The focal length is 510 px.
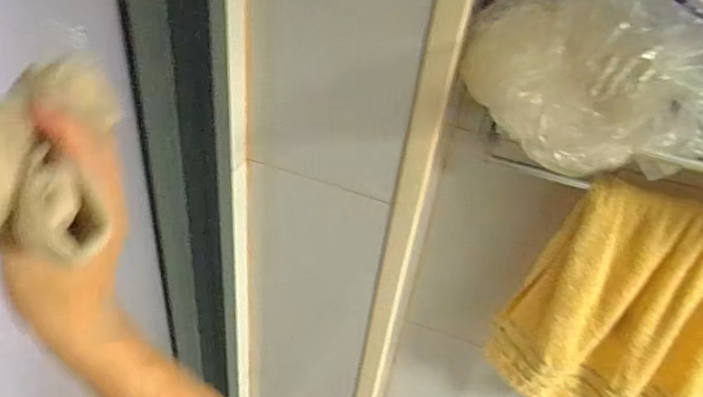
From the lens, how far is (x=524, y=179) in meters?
0.629

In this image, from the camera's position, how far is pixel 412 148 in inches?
19.56

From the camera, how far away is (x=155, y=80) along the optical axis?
0.465 m

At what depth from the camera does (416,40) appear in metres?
0.442

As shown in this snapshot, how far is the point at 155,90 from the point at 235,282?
284 millimetres

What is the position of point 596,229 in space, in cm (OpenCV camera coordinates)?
(27.2, 3.4, 57.9)

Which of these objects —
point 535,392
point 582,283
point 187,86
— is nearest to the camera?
point 187,86

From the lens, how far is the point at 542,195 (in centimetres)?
61.1

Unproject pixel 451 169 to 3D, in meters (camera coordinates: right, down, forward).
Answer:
(0.144, -0.042, 0.741)

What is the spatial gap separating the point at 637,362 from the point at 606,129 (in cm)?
42.6

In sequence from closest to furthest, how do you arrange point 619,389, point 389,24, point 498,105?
point 498,105 → point 389,24 → point 619,389

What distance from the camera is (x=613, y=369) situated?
666 millimetres

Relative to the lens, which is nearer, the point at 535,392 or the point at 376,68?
the point at 376,68

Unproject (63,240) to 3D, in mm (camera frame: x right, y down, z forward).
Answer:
(-125, 18, 214)

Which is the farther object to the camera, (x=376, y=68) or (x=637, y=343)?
(x=637, y=343)

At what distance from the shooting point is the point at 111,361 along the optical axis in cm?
28.3

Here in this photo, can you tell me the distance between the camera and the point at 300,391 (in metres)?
1.139

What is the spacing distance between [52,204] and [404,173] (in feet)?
1.155

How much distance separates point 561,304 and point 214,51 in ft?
1.634

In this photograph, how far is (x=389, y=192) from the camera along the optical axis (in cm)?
53.2

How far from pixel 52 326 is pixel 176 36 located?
299 millimetres

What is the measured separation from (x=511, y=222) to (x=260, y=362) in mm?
458
